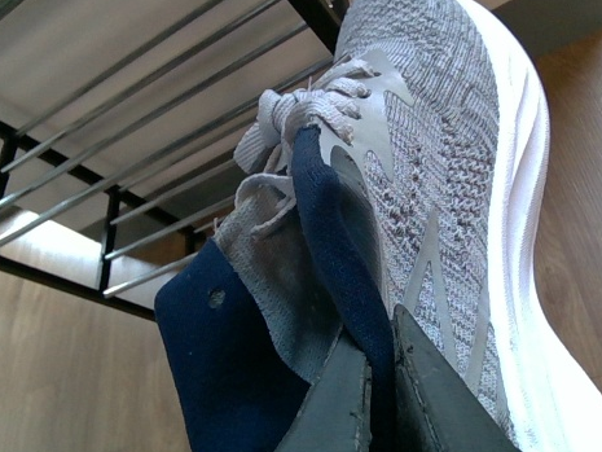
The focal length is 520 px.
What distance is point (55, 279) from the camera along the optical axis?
0.629 meters

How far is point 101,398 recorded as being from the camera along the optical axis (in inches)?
37.83

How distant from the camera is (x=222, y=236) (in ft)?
0.424

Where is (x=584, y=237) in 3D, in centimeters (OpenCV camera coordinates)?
(32.6, 1.4, 57.1)

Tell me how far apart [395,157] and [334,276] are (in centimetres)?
5.4

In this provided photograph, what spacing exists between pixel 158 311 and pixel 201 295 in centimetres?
1.5

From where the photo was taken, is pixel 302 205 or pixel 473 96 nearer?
pixel 302 205

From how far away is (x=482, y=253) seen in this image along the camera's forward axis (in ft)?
0.429

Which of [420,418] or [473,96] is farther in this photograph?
[473,96]

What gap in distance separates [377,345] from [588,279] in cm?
56.2

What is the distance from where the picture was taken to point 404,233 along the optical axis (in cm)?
12.4

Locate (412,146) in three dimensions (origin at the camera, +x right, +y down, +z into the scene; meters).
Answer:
(0.030, -0.021, 0.137)

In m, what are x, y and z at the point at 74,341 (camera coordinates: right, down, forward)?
(-0.460, 0.234, 1.089)

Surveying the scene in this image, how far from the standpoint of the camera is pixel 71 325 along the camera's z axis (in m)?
1.118

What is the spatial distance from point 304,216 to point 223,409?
2.43 inches

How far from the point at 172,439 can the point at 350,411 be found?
32.68 inches

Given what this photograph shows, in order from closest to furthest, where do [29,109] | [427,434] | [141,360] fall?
[427,434] → [29,109] → [141,360]

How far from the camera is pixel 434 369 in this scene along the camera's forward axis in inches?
3.06

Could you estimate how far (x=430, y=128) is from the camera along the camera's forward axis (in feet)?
0.470

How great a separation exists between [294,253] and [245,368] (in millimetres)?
33

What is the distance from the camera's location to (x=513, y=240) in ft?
0.452

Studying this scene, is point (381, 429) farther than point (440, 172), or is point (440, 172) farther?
point (440, 172)

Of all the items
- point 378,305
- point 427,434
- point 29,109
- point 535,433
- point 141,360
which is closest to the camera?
point 427,434
